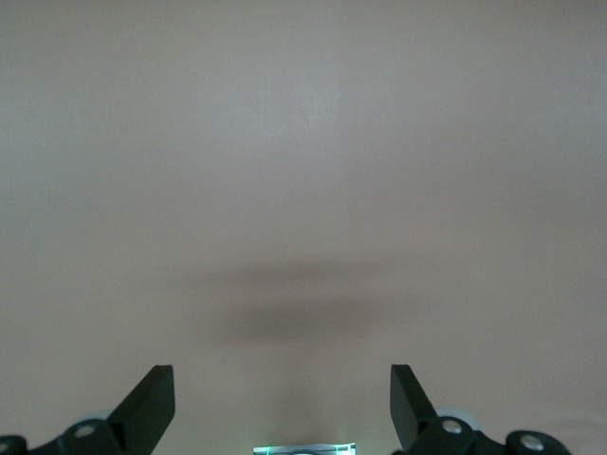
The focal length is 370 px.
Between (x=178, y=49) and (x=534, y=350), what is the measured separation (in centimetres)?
80.9

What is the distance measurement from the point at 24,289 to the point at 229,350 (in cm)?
37.4

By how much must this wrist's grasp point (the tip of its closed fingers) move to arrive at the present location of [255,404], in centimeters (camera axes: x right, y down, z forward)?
(-8.4, 25.7, 51.2)

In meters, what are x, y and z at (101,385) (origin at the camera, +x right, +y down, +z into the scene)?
(-0.376, 0.281, 0.667)

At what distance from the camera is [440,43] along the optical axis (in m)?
0.587

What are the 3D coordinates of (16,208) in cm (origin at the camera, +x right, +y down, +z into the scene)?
(-48.9, -4.0, 61.5)

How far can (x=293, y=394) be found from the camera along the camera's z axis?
675 mm

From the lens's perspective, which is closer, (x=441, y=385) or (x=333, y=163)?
(x=333, y=163)

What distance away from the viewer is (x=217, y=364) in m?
0.663

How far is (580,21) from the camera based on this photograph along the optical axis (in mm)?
586

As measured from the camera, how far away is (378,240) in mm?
634

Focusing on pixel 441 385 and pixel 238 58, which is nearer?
pixel 238 58

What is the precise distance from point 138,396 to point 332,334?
0.558 metres

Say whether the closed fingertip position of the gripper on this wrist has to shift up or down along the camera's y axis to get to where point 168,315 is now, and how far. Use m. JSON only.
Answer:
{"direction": "down", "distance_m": 0.086}

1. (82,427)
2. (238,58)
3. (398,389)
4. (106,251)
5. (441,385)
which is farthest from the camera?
(441,385)

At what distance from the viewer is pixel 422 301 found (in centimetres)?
65.2

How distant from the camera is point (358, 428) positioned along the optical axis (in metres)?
0.688

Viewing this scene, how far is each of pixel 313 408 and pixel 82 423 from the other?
2.088 feet

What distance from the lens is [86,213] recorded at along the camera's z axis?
0.619m

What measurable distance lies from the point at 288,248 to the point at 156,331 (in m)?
0.279

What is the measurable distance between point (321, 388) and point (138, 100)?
590 mm

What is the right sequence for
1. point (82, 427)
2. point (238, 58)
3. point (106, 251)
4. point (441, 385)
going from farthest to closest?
1. point (441, 385)
2. point (106, 251)
3. point (238, 58)
4. point (82, 427)

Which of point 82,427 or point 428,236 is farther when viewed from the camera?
point 428,236

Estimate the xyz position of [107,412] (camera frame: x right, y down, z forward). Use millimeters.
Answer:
(-358, 327, 657)

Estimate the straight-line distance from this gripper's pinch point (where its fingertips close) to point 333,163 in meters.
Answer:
0.486

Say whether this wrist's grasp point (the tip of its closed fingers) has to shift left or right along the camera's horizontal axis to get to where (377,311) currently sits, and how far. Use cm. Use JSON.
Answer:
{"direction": "right", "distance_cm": 13.8}

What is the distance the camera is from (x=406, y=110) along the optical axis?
602 mm
